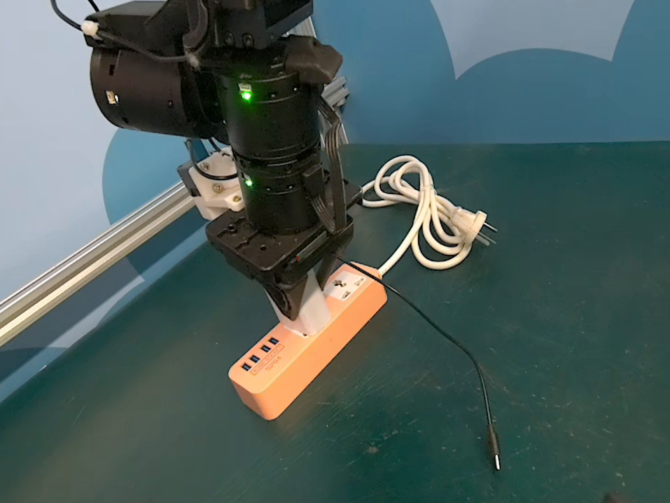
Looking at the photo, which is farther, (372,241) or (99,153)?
(99,153)

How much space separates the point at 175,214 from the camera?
0.622 meters

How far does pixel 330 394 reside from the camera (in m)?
0.374

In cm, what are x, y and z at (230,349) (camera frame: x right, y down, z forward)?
(-9.5, 8.5, 45.4)

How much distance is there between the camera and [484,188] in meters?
0.529

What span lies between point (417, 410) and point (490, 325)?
0.091 meters

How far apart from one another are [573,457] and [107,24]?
0.351m

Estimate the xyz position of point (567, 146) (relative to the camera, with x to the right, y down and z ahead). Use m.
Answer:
(0.285, -0.118, 0.545)

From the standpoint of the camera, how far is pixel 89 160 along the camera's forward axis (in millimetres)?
590

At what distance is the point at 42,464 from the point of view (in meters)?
0.418

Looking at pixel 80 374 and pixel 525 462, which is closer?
pixel 525 462

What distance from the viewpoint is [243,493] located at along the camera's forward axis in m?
0.333

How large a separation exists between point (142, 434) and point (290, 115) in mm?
291

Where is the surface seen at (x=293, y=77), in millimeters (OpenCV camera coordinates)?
(-20, -83, 242)

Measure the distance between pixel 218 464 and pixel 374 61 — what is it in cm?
57.7

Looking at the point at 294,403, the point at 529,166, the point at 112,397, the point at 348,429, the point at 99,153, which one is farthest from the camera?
the point at 99,153

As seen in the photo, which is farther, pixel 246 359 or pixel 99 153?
pixel 99 153

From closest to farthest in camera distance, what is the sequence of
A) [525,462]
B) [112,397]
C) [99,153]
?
[525,462] → [112,397] → [99,153]

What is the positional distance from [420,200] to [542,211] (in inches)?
4.98

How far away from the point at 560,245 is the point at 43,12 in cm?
58.8

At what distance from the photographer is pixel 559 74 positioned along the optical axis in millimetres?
560

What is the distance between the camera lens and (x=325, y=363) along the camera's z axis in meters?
0.397

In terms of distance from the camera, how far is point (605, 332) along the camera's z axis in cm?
33.2
